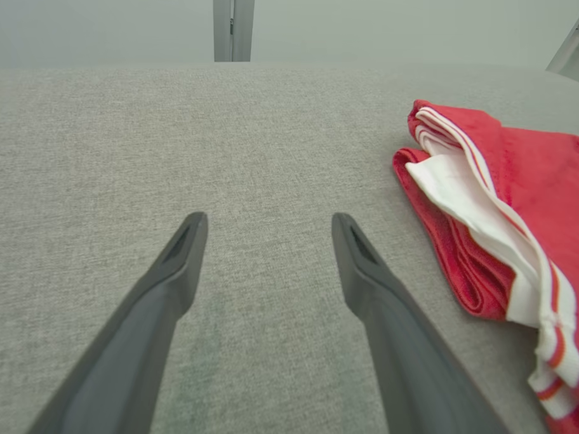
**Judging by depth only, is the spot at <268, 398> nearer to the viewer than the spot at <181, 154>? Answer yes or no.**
yes

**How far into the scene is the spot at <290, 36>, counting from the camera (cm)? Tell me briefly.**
It's about 61.1 centimeters away.

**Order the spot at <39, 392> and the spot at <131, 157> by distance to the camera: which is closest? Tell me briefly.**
The nearer one is the spot at <39, 392>.

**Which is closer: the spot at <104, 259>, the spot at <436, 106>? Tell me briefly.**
Looks like the spot at <104, 259>.

